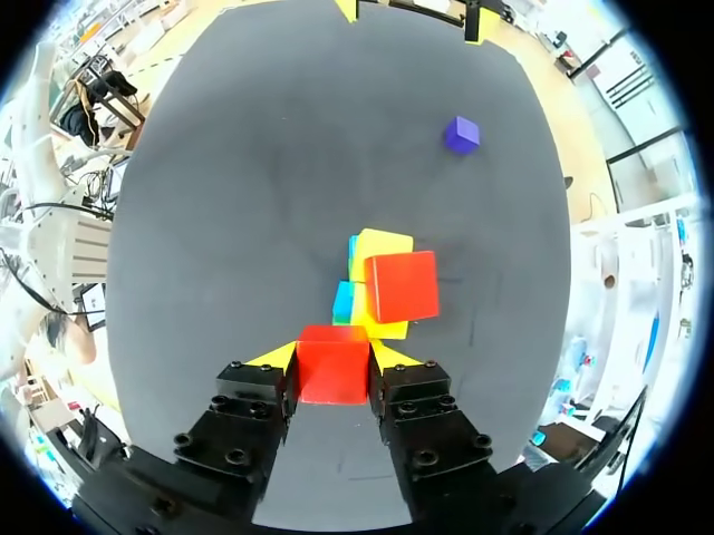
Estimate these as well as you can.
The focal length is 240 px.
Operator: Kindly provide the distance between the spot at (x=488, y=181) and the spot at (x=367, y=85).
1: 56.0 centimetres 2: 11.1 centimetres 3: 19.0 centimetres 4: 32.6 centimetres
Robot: 3
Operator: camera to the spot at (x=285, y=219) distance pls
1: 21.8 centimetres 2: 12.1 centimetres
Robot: 1
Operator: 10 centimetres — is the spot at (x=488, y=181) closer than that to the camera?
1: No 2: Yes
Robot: 1
